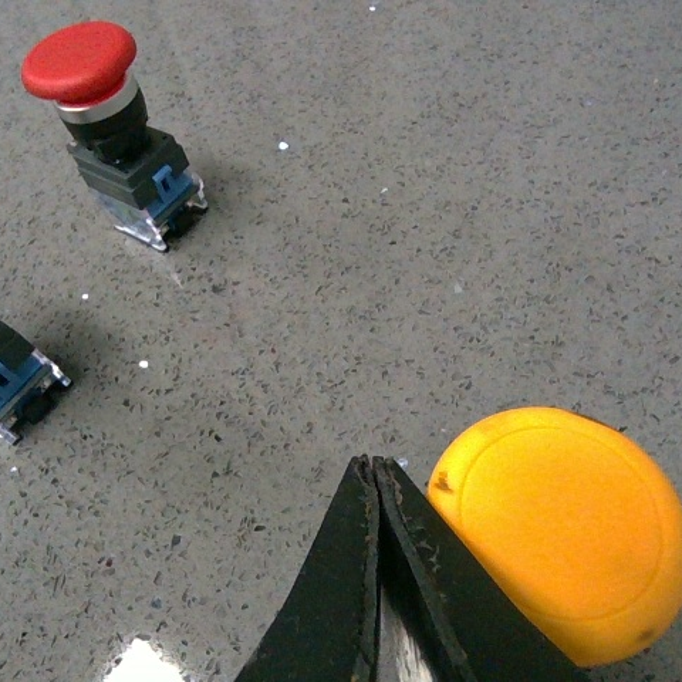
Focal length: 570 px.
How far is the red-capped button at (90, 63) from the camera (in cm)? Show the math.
Physical size: about 3.5 cm
Edges: (23, 63), (131, 63)
Size in pixels = 131 - 23 = 108 px
Depth = focal length * physical size / size in pixels = 570 * 3.5 / 108 = 18.5 cm
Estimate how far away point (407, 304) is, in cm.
20.0
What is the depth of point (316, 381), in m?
0.19
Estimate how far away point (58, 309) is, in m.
0.22
